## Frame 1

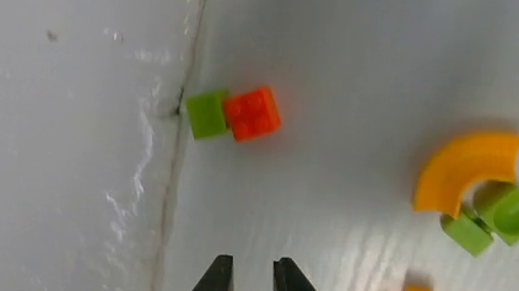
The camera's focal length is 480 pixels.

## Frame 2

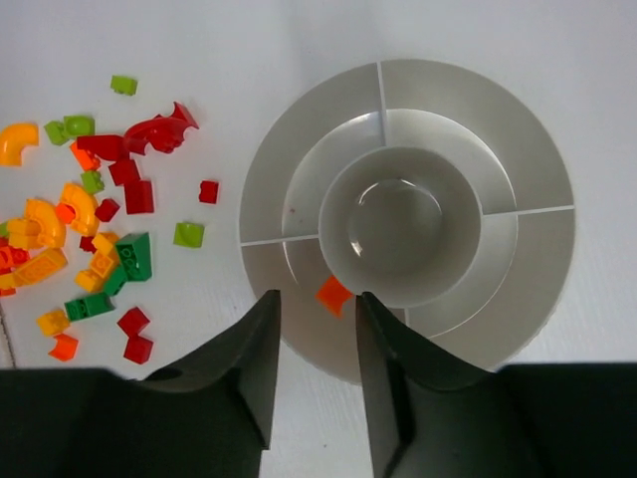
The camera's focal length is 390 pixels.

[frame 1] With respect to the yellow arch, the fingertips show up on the left side of the frame.
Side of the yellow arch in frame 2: left.
